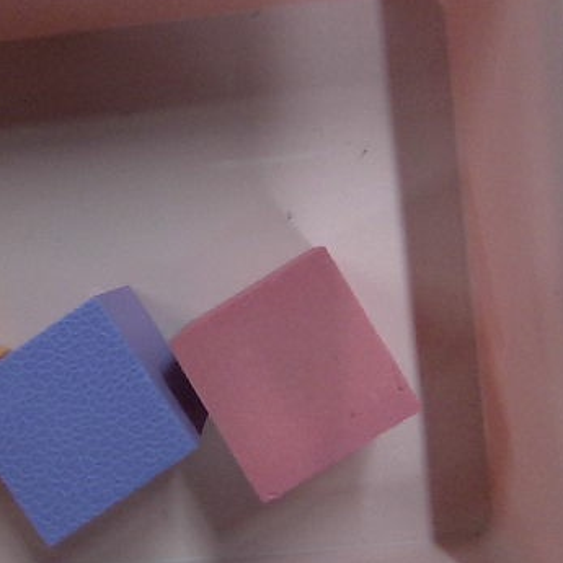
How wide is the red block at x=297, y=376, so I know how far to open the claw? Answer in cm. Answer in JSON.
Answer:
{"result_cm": 6.3}
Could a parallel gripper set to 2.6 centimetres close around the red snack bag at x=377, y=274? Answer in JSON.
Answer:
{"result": null}
